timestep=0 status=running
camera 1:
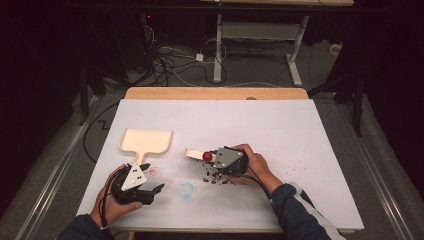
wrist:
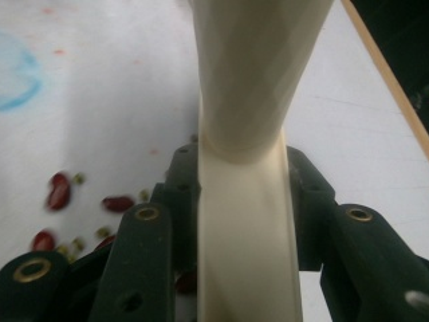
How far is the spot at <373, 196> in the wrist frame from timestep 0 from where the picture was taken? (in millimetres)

236 millimetres

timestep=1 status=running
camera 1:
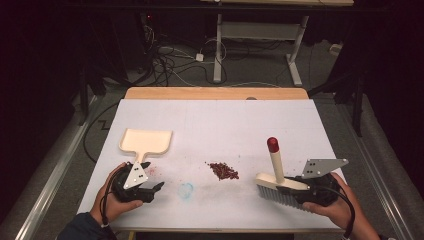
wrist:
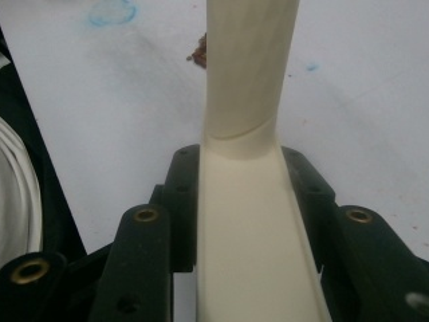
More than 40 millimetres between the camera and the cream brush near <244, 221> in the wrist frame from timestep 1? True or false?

True

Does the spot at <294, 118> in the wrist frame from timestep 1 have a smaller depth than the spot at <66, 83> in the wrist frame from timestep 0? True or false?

False

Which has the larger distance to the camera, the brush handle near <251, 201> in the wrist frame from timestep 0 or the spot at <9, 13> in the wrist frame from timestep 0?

The spot at <9, 13> in the wrist frame from timestep 0

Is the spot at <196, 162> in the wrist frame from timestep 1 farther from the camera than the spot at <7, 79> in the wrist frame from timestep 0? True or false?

False

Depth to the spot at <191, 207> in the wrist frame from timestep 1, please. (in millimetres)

80 millimetres

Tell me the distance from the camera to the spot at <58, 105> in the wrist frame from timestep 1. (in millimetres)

245 millimetres

